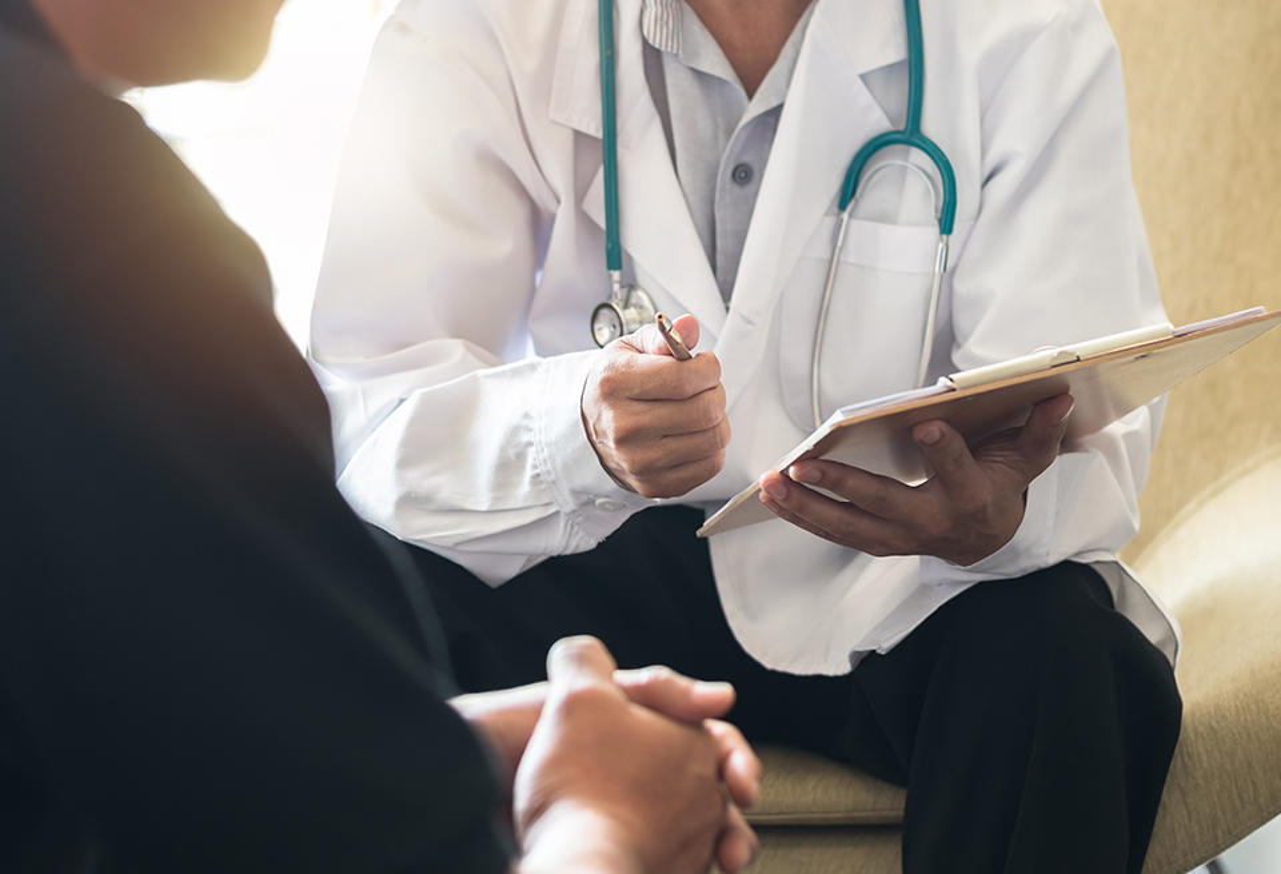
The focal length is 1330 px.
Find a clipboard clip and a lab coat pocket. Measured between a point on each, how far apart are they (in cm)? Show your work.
Clipboard clip: pixel (1056, 356), depth: about 60.8 cm
Lab coat pocket: pixel (857, 314), depth: about 88.4 cm
Difference in the image plane: about 6.4 cm
Depth difference = 88.4 - 60.8 = 27.6 cm
Total distance = sqrt(difference in the image plane^2 + depth difference^2) = sqrt(6.4^2 + 27.6^2) = 28.3 cm
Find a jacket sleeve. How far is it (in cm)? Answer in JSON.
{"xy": [451, 312], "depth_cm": 92.6}
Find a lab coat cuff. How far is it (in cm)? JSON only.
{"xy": [575, 450], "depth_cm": 78.1}
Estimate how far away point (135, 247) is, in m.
0.447
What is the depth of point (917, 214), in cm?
87.1
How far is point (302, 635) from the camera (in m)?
0.454
